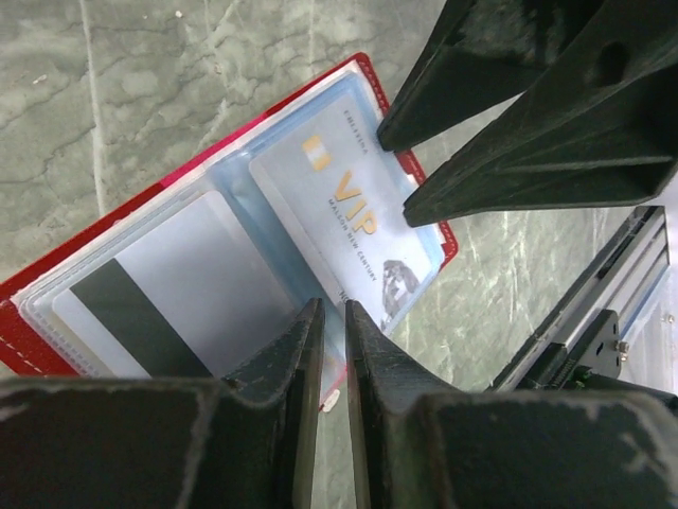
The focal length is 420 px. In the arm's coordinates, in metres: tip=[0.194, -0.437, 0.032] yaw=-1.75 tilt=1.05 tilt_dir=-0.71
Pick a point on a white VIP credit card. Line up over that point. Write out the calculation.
White VIP credit card: pixel (323, 177)
Spot straight below the gripper: (311, 304)
Offset right in the image ≈ -0.003 m
Offset up in the image ≈ 0.047 m
Image right, in the arm's axes = (cos(yaw), sin(yaw)) = (cos(-1.75), sin(-1.75)) = (-0.178, -0.984)
Image up, in the arm's axes = (-sin(yaw), cos(yaw)) = (0.984, -0.178)
Move = offset right × image right + offset up × image up = -0.003 × (-0.178, -0.984) + 0.047 × (0.984, -0.178) = (0.047, -0.005) m
Target = tip + move = (0.194, -0.437) + (0.047, -0.005) = (0.241, -0.442) m
Distance to move = √(0.047² + (-0.005)²) = 0.047 m
Lined up already (within 0.02 m)? 0.047 ≥ 0.02, so no
